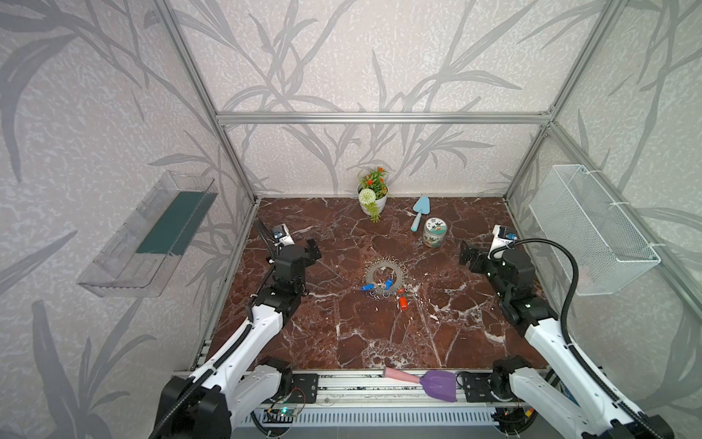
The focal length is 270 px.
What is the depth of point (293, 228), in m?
1.13
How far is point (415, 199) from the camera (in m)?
1.23
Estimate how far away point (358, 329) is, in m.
0.86
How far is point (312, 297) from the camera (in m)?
0.93
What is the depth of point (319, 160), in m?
1.14
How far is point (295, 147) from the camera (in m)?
1.09
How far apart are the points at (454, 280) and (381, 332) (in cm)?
32.9
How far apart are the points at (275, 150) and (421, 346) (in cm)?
90.7
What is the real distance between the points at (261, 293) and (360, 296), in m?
0.41
